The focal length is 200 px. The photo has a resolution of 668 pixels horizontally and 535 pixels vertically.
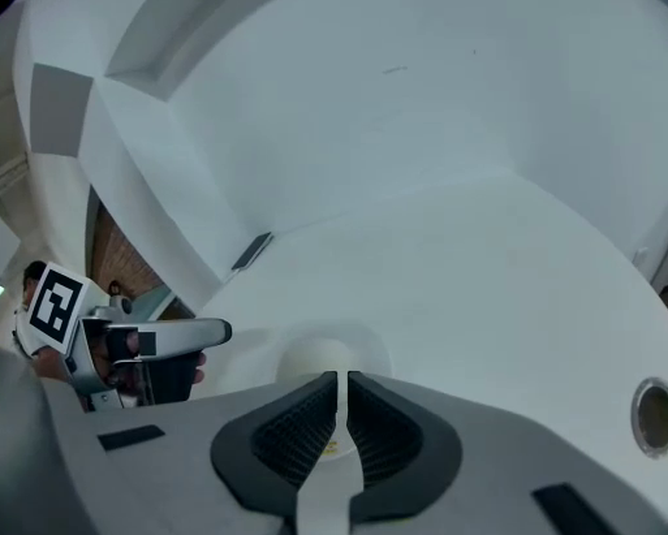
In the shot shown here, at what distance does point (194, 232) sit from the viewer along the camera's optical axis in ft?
1.585

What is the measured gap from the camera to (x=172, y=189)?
0.429m

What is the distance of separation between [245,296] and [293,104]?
45.0 cm

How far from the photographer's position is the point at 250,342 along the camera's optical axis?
0.293 metres

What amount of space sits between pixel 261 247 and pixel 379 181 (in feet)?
1.248

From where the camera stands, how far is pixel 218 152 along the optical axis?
48.4 cm

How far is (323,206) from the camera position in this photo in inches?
21.03

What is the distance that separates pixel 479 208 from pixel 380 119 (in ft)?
0.912

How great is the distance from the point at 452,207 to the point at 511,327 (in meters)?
0.268

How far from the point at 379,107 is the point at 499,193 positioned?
1.008 feet

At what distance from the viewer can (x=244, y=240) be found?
2.082 ft

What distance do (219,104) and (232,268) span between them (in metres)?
0.458

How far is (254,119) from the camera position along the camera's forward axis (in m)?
0.409

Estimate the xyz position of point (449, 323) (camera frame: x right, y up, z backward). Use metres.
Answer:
(0.124, -0.060, -0.187)

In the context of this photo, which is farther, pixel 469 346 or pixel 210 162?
pixel 210 162

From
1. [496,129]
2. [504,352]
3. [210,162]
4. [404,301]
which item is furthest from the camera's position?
[210,162]

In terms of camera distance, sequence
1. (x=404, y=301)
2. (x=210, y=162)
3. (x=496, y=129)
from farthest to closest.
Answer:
(x=210, y=162) → (x=496, y=129) → (x=404, y=301)

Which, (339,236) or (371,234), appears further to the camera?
(339,236)

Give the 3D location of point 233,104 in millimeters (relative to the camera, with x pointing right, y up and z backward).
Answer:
(-258, 415, -389)

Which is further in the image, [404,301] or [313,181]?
[313,181]

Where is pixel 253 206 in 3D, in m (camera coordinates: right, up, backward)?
(-0.254, 0.193, -0.583)

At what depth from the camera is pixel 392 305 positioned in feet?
0.789

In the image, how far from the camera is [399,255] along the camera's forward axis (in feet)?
1.004
